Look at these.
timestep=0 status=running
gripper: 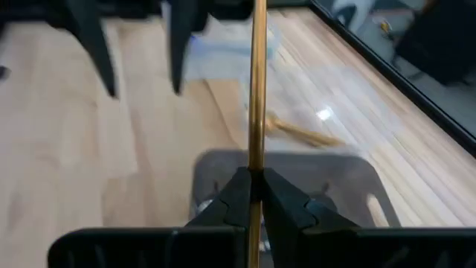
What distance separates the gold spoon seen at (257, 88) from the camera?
0.102 metres

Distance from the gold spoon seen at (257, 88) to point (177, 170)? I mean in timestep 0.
0.249 metres

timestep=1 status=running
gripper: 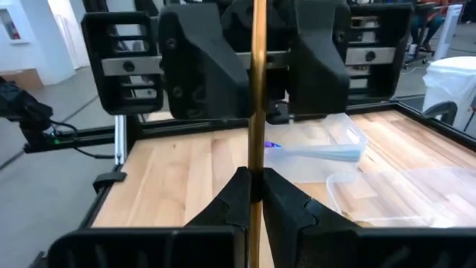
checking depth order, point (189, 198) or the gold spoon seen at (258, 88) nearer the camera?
The gold spoon seen at (258, 88)

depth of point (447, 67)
1.891 metres

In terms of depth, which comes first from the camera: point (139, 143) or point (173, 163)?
Point (173, 163)

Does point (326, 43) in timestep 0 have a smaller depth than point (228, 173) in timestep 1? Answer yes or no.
No

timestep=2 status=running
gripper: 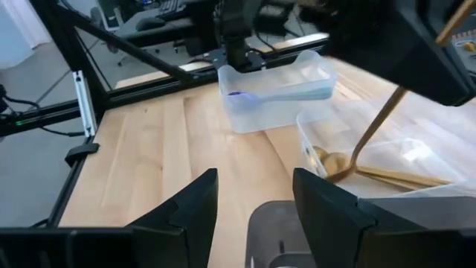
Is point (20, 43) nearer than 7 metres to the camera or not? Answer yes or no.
Yes

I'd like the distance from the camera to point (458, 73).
0.133 metres

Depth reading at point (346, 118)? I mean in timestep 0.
0.437 metres

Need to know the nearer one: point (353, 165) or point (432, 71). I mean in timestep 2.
Point (432, 71)

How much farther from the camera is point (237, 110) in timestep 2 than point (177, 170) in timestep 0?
0.085 metres

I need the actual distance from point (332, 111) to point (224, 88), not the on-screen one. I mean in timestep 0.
0.202 metres

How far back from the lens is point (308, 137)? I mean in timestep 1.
0.577 metres

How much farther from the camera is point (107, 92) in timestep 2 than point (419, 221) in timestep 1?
0.263 metres

